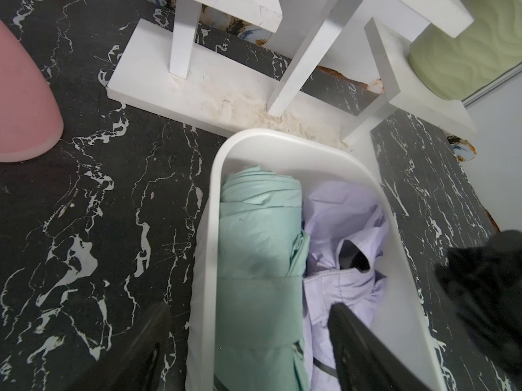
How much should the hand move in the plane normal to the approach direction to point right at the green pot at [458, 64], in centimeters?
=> right by 23.7 centimeters; up by 9.6 centimeters
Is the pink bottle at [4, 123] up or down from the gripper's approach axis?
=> up
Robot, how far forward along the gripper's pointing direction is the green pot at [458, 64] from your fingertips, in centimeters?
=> 22.0 centimeters
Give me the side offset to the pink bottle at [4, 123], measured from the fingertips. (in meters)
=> left by 0.198 meters
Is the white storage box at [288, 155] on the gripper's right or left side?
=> right
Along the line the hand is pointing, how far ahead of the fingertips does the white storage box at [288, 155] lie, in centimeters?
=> 11.7 centimeters
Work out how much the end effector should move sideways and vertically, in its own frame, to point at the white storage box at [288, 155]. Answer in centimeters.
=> right by 3.3 centimeters; up by 2.9 centimeters
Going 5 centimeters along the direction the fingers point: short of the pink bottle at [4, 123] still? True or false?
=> true
